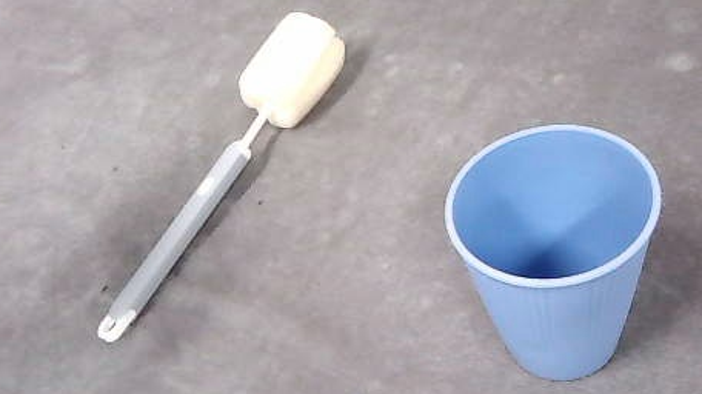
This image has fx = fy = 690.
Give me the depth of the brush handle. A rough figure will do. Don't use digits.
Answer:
Fifty centimetres.
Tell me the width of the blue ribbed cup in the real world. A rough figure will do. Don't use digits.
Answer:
Eight centimetres.
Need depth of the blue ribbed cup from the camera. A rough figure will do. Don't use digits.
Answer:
Thirty-two centimetres.
